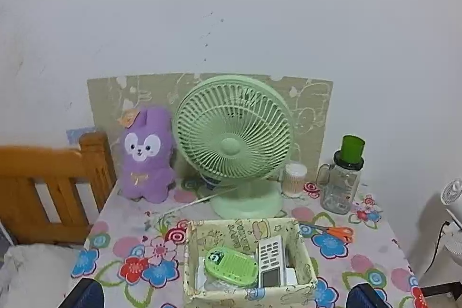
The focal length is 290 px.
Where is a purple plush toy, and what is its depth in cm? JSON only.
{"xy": [146, 172], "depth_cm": 67.7}
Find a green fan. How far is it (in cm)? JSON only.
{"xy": [231, 127], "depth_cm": 48.2}
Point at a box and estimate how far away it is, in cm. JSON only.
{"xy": [286, 301], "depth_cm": 42.2}
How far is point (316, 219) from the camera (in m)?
0.673
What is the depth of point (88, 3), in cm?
51.7
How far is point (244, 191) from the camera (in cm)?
69.3
